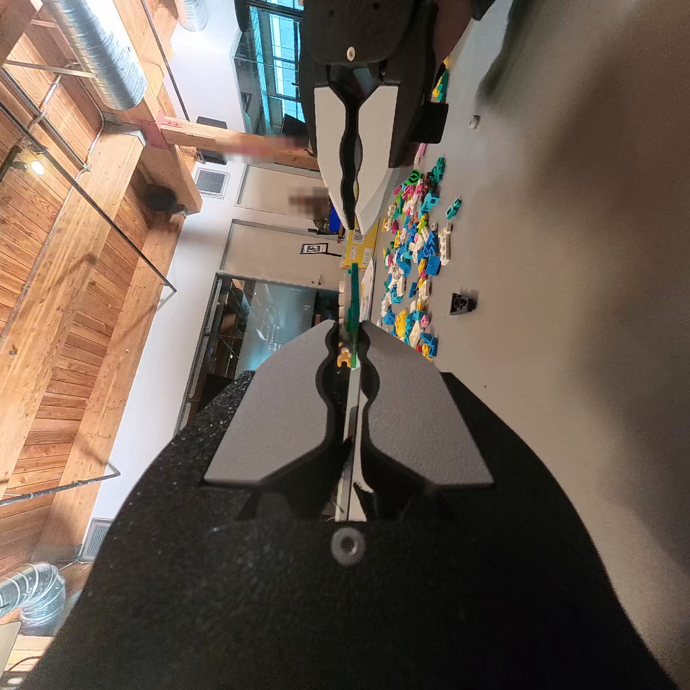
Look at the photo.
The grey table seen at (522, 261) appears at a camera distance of 14.1 centimetres.
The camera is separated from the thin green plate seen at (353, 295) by 11.8 centimetres.
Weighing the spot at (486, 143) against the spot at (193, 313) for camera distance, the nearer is the spot at (486, 143).
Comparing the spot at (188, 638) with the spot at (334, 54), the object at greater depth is the spot at (334, 54).
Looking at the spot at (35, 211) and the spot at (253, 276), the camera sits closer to the spot at (35, 211).
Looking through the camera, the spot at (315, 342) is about 10.9 centimetres away.
